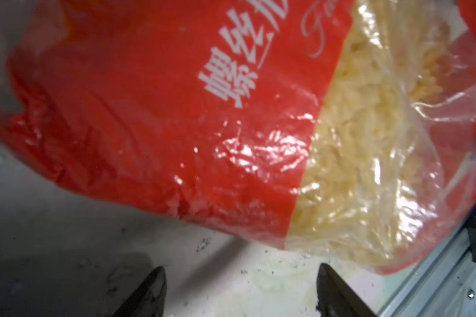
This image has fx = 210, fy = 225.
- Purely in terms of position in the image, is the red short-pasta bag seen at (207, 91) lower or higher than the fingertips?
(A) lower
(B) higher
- (B)
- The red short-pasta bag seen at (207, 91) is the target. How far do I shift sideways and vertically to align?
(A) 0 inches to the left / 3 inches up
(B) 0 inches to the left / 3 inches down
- (A)
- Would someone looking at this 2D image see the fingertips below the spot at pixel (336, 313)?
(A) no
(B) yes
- (A)
